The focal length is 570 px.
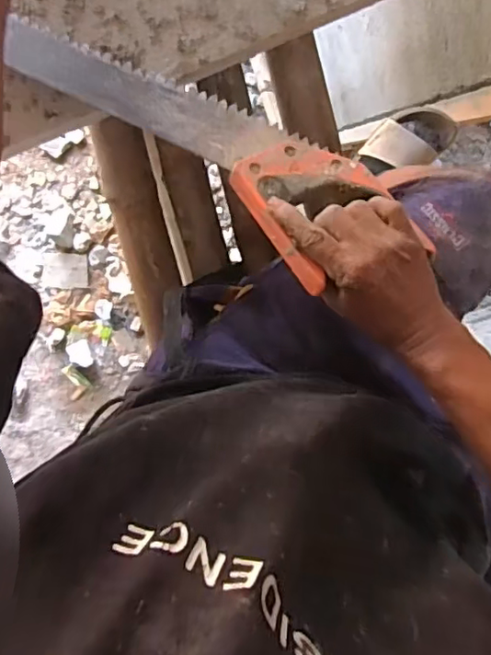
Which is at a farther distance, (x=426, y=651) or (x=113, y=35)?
(x=113, y=35)

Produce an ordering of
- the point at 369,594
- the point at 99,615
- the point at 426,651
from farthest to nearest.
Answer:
the point at 369,594
the point at 426,651
the point at 99,615

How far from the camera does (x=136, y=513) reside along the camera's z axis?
0.912 ft

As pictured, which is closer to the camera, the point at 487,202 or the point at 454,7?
the point at 487,202

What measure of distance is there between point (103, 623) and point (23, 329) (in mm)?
169

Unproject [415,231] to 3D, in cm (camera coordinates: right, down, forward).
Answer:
(13.1, -8.0, 44.0)

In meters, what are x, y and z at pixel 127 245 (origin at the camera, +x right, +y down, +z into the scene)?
(-0.124, -0.092, 0.588)

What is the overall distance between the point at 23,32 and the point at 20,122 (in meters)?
0.08

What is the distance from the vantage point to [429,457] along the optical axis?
0.52 metres

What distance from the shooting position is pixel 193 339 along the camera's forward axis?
53.4 centimetres

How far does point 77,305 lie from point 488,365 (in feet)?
7.27

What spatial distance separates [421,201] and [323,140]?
11.4 centimetres

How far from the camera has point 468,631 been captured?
0.31 meters

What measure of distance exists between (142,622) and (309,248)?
0.27 m

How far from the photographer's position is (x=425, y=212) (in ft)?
1.73

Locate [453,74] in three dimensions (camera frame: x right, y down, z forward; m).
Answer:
(0.360, -0.438, 0.912)

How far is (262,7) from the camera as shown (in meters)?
0.45

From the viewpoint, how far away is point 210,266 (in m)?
0.61

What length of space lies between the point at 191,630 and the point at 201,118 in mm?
365

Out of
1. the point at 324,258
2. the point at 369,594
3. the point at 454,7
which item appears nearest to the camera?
the point at 369,594

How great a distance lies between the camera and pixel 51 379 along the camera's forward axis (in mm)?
2491

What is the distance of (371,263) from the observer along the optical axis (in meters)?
0.41

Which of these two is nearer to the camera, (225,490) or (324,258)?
(225,490)
